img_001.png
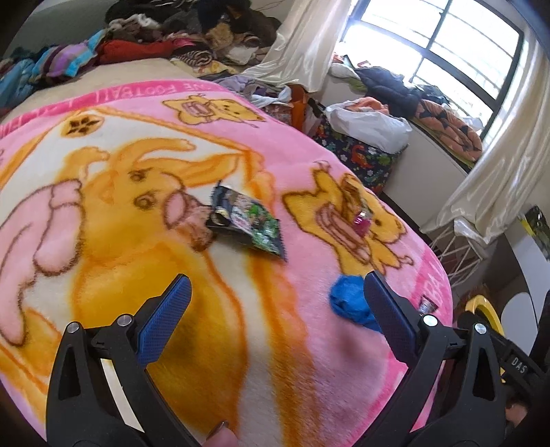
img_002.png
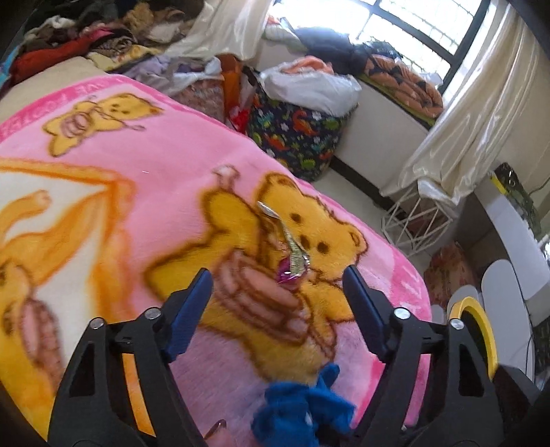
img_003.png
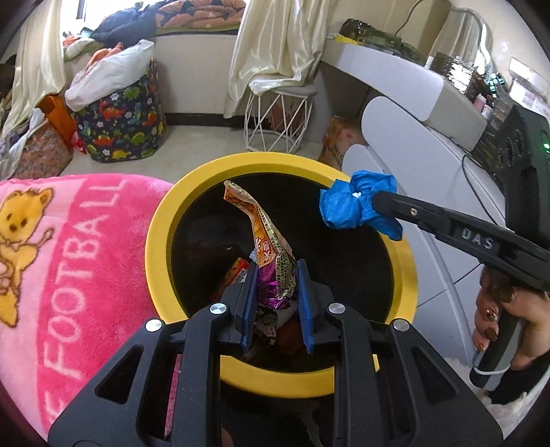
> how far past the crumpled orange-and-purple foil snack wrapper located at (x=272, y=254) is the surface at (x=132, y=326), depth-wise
0.9 inches
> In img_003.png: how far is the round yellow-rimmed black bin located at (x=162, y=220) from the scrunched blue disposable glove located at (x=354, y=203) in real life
6.5 inches
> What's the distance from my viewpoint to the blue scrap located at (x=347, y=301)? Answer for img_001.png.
6.5 inches
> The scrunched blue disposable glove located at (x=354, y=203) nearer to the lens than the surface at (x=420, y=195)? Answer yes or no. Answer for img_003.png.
yes
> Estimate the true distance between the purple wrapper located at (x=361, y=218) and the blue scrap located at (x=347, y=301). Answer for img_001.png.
5.1 inches
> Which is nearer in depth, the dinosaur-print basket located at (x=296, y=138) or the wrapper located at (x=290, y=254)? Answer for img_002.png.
the wrapper
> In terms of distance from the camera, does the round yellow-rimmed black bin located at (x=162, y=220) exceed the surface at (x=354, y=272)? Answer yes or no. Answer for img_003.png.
no
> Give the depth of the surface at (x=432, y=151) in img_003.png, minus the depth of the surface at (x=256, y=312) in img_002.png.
8.7 inches
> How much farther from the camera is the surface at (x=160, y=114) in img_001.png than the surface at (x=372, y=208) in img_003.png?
6.3 inches
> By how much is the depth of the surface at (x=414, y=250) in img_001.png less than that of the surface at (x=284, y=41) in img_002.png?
30.5 inches
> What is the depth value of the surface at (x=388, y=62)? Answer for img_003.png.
17.9 inches
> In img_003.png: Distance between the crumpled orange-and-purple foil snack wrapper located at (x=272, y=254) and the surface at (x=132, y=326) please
5.5 inches
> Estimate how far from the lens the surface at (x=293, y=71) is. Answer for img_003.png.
34.6 inches
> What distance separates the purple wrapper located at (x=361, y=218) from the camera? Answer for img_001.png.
10.2 inches
